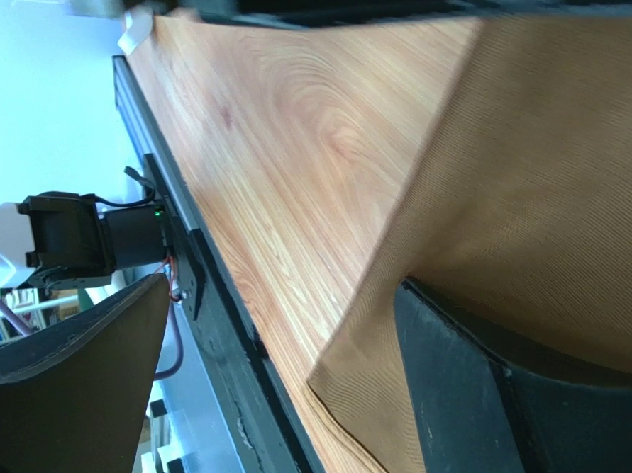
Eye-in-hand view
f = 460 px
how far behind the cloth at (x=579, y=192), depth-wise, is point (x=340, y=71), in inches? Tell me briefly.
Close to 2.8 inches.
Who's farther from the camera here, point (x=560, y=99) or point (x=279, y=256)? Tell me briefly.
Looks like point (x=279, y=256).
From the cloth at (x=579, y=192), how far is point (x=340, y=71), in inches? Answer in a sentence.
That's roughly 4.0 inches.
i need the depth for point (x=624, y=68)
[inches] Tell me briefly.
3.8 inches.
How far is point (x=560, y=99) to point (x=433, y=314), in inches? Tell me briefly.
About 2.3 inches apart.
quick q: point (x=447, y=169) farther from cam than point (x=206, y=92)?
no
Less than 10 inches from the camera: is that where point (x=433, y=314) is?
yes
